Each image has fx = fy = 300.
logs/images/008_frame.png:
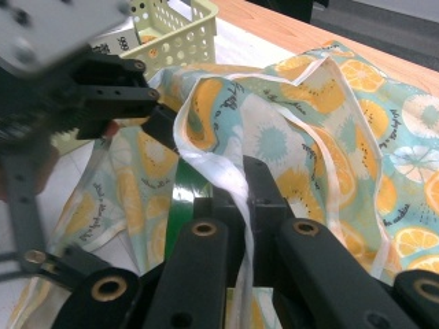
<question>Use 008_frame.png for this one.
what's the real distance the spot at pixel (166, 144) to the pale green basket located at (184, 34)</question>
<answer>17.3 cm</answer>
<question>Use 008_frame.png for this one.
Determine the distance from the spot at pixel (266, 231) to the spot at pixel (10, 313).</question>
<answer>24.6 cm</answer>
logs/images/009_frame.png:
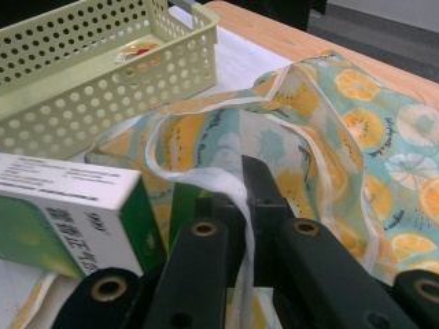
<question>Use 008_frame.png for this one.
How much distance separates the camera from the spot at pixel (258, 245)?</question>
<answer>8.0 cm</answer>
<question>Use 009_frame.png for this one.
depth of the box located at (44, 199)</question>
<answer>14.9 cm</answer>
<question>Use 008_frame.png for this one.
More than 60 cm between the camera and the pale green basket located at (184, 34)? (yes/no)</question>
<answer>no</answer>
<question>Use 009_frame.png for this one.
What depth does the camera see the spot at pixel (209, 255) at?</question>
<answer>6.3 cm</answer>
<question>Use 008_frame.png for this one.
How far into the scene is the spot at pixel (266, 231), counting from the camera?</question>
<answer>7.9 cm</answer>
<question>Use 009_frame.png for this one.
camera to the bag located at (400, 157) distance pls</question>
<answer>26.0 cm</answer>
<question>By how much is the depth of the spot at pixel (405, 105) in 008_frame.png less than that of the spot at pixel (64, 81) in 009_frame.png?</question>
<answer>15.2 cm</answer>
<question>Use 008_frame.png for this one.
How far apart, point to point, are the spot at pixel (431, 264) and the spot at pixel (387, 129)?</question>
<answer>11.6 cm</answer>
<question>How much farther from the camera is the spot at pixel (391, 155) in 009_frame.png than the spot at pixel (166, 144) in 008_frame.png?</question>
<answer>7.7 cm</answer>
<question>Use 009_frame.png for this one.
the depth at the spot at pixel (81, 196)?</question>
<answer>14.8 cm</answer>
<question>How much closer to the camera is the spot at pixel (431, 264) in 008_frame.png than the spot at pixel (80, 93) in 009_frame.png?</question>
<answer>7.4 cm</answer>
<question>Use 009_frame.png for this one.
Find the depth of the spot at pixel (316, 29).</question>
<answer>167.9 cm</answer>
